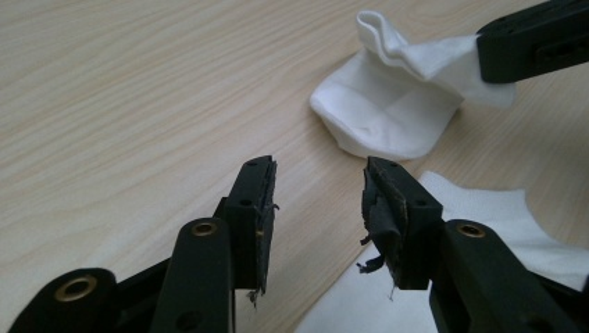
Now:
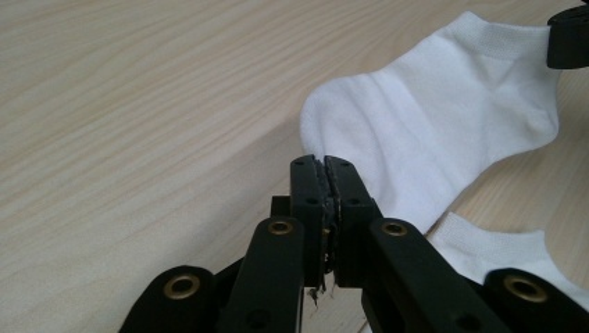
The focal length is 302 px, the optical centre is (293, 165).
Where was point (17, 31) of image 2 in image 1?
[27, 21]
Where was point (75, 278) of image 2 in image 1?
[70, 227]
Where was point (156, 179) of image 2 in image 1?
[147, 144]
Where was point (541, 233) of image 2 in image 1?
[521, 192]
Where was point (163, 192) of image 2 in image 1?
[153, 155]
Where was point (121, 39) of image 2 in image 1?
[121, 27]
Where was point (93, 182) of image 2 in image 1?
[90, 146]
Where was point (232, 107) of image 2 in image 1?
[221, 83]
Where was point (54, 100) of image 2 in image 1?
[58, 78]
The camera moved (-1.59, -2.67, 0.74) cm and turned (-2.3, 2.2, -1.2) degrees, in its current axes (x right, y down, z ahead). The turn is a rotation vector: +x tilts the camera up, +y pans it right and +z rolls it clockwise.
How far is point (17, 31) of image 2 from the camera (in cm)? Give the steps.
In image 1: (27, 21)
Lens distortion: small
Without the rotation = (27, 21) rotated by (2.3, -2.2, 1.2) degrees = (3, -6)
Parallax in y = -6 − 31 = -37 px
Pixels from centre = -6 − 165 = -171 px
Depth = (focal length × move down − pixels from centre × move ahead) ÷ parallax = (302 × (-2.67) − (-171) × 0.74) ÷ (-37) = (-806.34 − (-126.54)) ÷ (-37) = -679.8 ÷ (-37) = 18.4 cm
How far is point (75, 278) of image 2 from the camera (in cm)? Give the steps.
In image 1: (70, 227)
Lens distortion: small
Without the rotation = (70, 227) rotated by (2.3, -2.2, 1.2) degrees = (52, 211)
Parallax in y = 211 − 278 = -67 px
Pixels from centre = 211 − 165 = 46 px
Depth = (focal length × move down − pixels from centre × move ahead) ÷ parallax = (302 × (-2.67) − 46 × 0.74) ÷ (-67) = (-806.34 − 34.04) ÷ (-67) = -840.38 ÷ (-67) = 12.5 cm
